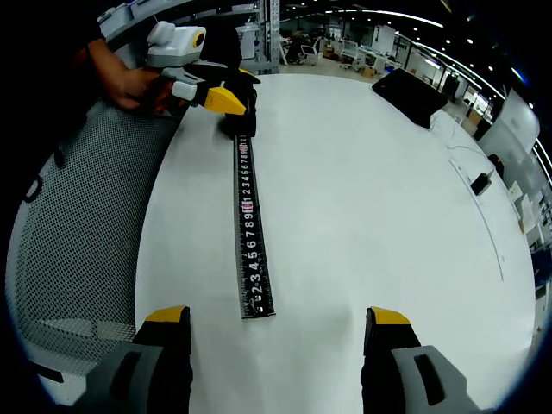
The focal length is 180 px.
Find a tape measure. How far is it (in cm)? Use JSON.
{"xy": [257, 305], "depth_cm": 13.0}
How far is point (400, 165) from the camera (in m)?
0.235
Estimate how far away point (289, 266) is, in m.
0.161
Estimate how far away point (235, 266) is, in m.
0.160
